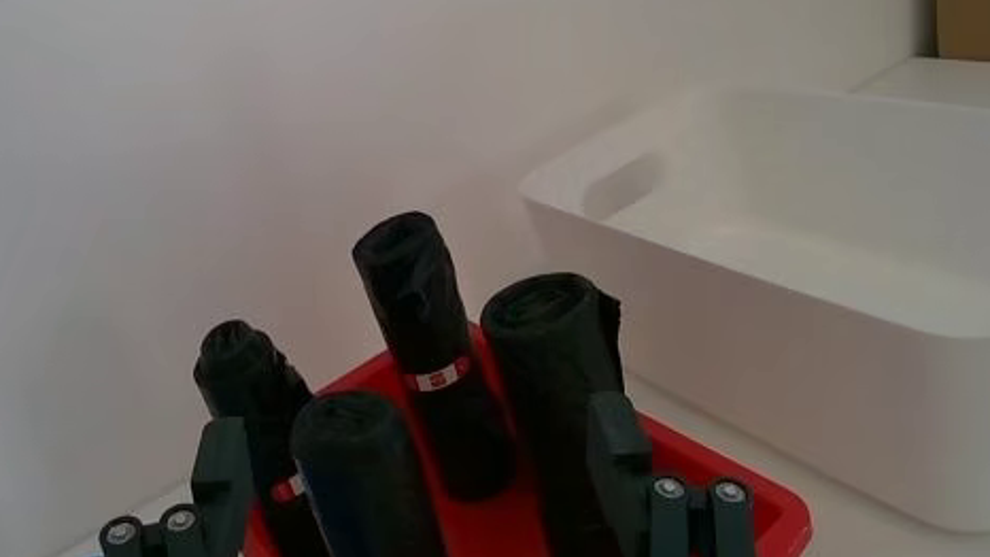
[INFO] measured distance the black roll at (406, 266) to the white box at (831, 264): 32.3 centimeters
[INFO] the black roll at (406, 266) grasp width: 3.8 centimeters
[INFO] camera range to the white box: 54.7 centimeters
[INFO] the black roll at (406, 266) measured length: 15.8 centimeters
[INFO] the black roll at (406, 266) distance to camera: 39.2 centimeters
